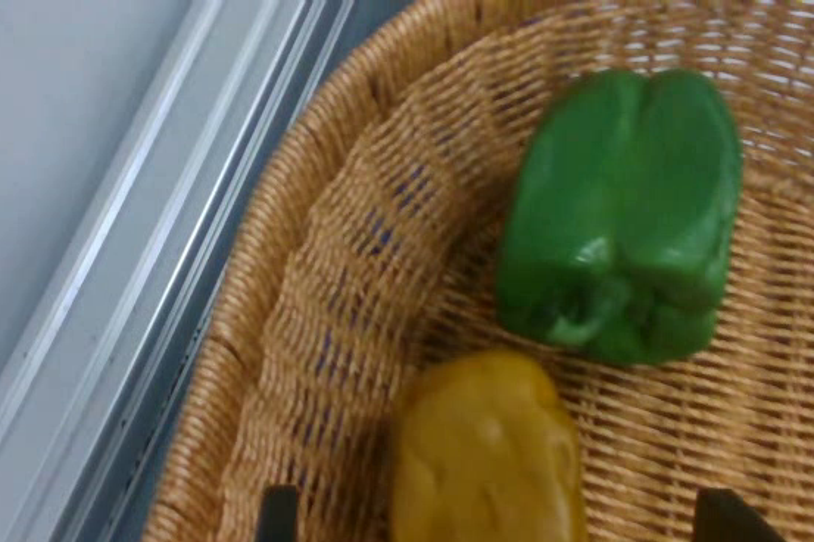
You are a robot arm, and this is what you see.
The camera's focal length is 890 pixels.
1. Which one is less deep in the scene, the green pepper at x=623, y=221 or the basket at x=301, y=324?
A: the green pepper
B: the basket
A
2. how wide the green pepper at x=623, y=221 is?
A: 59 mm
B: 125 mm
A
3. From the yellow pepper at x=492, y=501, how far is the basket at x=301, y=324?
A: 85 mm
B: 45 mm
A
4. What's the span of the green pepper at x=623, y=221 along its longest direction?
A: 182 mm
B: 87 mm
B
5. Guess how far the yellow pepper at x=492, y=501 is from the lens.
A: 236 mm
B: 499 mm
A
